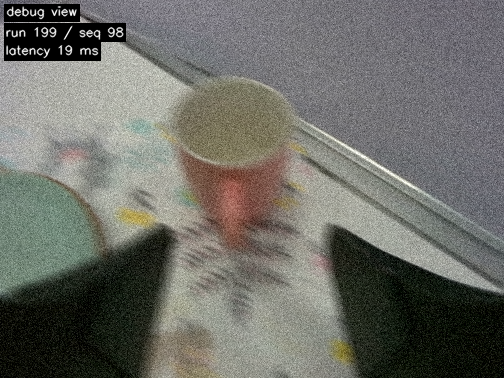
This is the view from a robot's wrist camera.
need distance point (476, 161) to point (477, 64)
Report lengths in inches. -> 3.1
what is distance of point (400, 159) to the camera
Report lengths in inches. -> 11.8
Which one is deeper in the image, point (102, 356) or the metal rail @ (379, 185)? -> metal rail @ (379, 185)
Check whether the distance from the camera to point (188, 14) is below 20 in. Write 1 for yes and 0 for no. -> 1
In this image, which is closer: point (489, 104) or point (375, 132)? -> point (489, 104)
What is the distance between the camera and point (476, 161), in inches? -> 9.8
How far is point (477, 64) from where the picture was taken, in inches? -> 8.1
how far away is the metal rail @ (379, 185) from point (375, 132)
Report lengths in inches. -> 2.0
